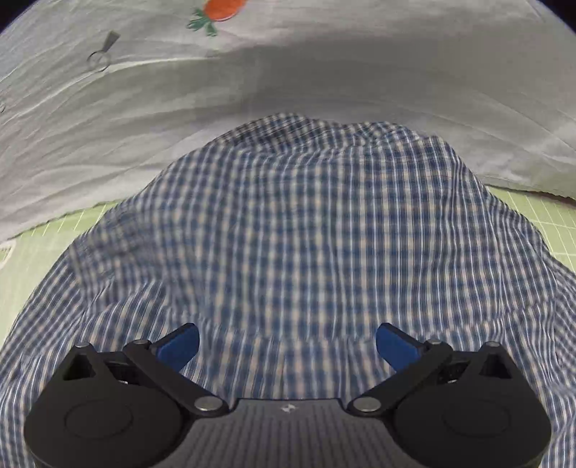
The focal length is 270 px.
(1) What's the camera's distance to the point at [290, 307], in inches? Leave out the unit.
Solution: 6.6
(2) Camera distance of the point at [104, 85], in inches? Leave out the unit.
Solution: 7.1
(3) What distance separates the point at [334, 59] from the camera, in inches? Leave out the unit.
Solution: 7.1
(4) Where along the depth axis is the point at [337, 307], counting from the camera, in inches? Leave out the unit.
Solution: 6.6
